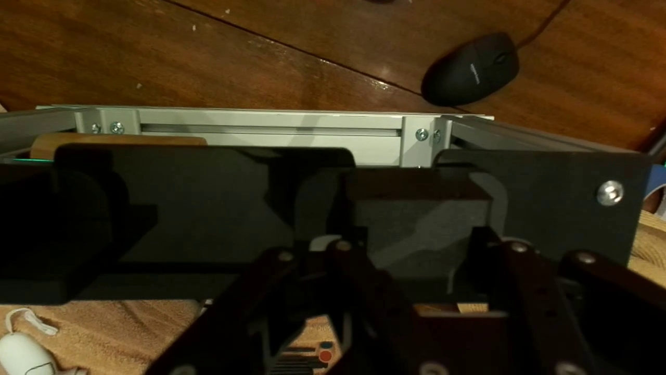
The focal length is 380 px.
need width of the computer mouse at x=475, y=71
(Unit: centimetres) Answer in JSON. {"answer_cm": 6.0}
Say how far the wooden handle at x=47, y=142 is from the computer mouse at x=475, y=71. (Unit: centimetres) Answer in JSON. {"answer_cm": 38.9}
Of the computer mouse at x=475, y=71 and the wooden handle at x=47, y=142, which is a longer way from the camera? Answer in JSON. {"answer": "computer mouse"}
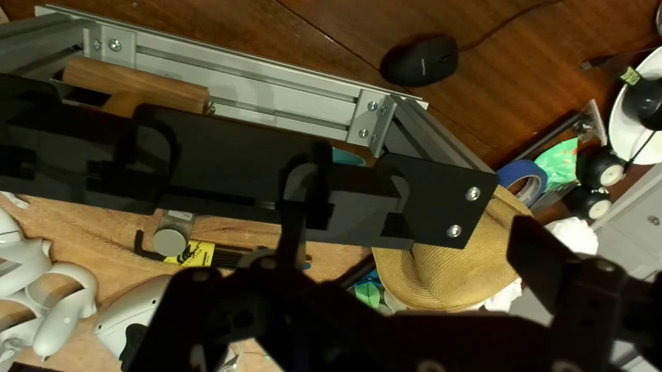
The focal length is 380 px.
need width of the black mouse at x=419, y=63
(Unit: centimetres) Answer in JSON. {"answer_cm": 5.8}
